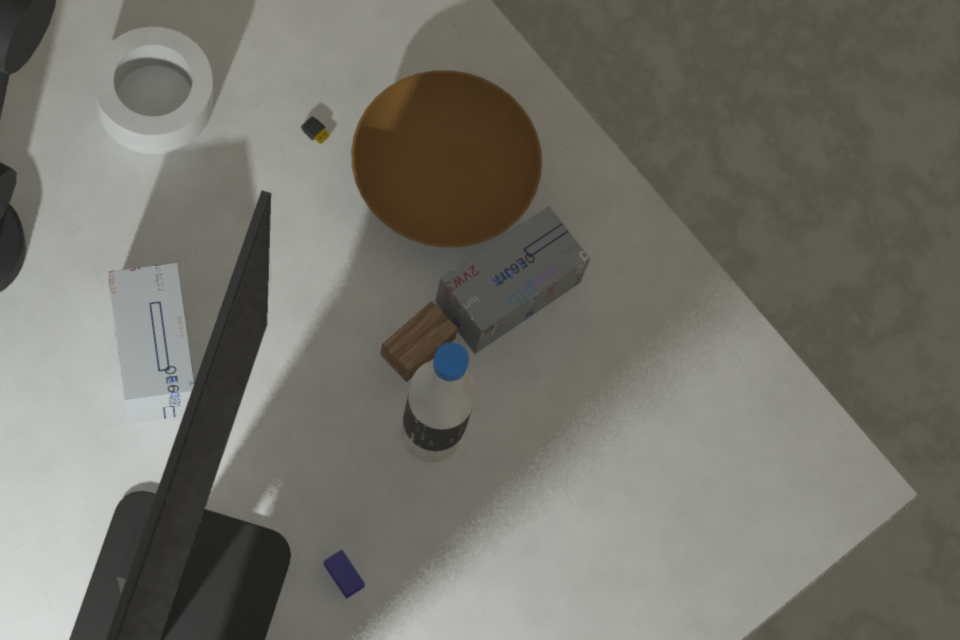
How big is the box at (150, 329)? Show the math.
Real span ≈ 14.3 cm
Edge pixels: (143, 267), (162, 418)
Span in pixels = √((162 − 143)² + (418 − 267)²) = 152 px
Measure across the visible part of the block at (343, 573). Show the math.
Real span ≈ 4.0 cm
Edge pixels: (332, 556), (356, 592)
Span in pixels = √((356 − 332)² + (592 − 556)²) = 43 px
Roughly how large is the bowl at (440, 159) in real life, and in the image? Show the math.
Real span ≈ 18.6 cm
Edge pixels: (351, 159), (541, 159)
Span in pixels = 541 − 351 = 190 px
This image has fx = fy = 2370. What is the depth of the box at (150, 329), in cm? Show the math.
Distance = focal length × real span / span in pixels = 2370 × 14.3 / 152 = 223.0 cm
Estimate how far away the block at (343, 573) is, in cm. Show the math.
Distance = focal length × real span / span in pixels = 2370 × 4.0 / 43 = 220.5 cm
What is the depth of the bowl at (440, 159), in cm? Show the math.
Distance = focal length × real span / span in pixels = 2370 × 18.6 / 190 = 232.0 cm
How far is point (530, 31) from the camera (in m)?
3.36
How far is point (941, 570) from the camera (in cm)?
316.1
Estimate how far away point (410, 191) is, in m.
2.34
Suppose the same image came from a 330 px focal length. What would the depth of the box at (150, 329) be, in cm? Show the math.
Distance = focal length × real span / span in pixels = 330 × 14.3 / 152 = 31.0 cm
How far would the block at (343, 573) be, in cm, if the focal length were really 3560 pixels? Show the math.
Distance = focal length × real span / span in pixels = 3560 × 4.0 / 43 = 331.2 cm
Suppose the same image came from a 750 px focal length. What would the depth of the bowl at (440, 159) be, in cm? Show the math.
Distance = focal length × real span / span in pixels = 750 × 18.6 / 190 = 73.4 cm
